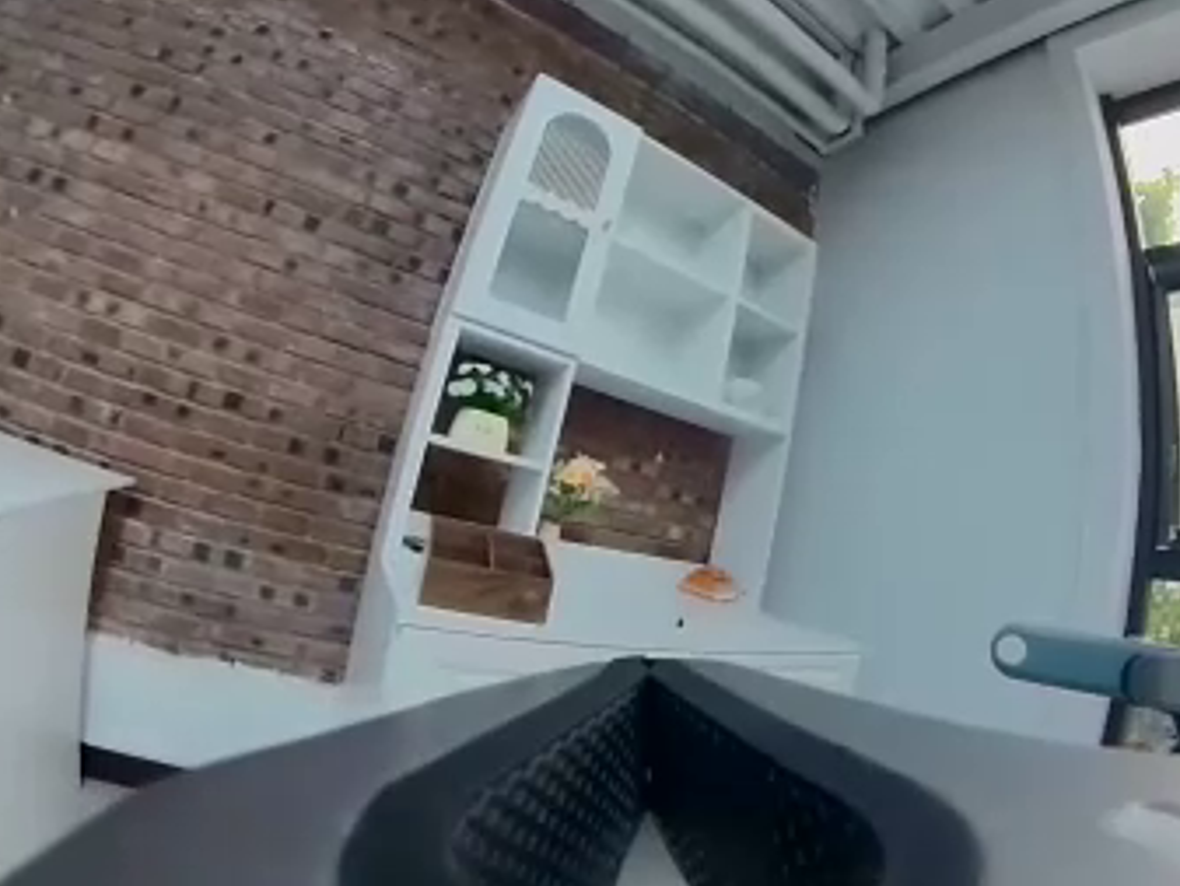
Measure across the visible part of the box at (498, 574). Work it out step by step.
Actual span ≈ 18.6 cm
Edge pixels: (427, 560), (551, 585)
Span in the image = √((551 - 427)² + (585 - 560)²) = 126 px
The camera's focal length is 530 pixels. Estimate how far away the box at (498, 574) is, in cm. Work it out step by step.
Depth = focal length × actual span / span in the image = 530 × 18.6 / 126 = 78.2 cm
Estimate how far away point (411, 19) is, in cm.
128.5
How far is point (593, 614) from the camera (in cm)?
95.1
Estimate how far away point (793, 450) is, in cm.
196.2
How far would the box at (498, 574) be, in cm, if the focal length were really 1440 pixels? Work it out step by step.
Depth = focal length × actual span / span in the image = 1440 × 18.6 / 126 = 212.6 cm
